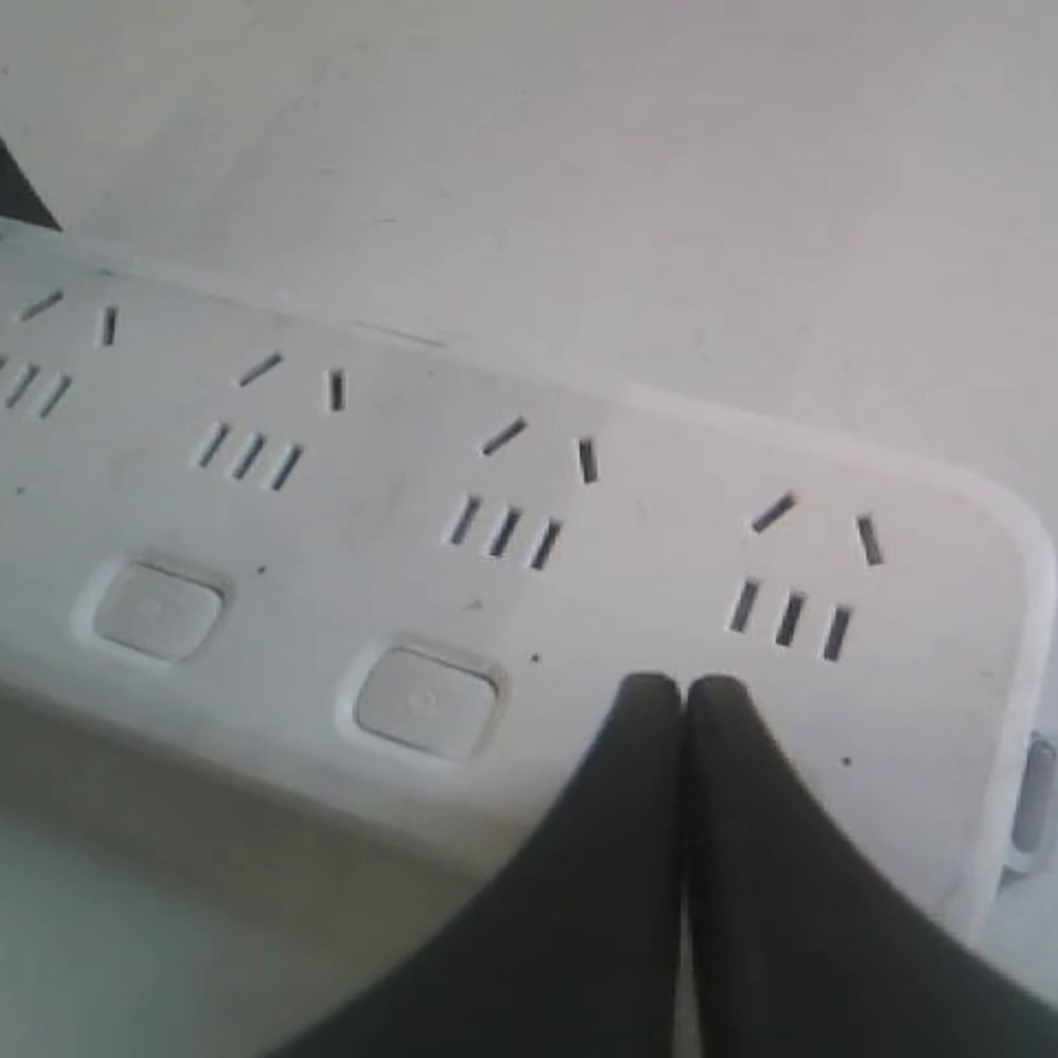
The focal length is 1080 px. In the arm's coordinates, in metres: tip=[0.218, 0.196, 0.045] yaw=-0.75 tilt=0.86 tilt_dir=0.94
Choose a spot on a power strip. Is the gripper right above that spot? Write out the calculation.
Power strip: pixel (351, 567)
Where the gripper would land: (712, 831)
Error right in the image ≈ -0.042 m
Error up in the image ≈ 0.026 m
Image right, in the arm's axes = (cos(yaw), sin(yaw)) = (cos(-0.75), sin(-0.75)) = (0.732, -0.682)
Image up, in the arm's axes = (-sin(yaw), cos(yaw)) = (0.682, 0.732)
Move = error right · image right + error up · image up = -0.042 · (0.732, -0.682) + 0.026 · (0.682, 0.732) = (-0.013, 0.048) m
Target = tip + move = (0.218, 0.196) + (-0.013, 0.048) = (0.205, 0.244) m
Distance to move = √((-0.013)² + 0.048²) = 0.050 m
Lined up (within 0.02 m)? 0.050 ≥ 0.02, so no
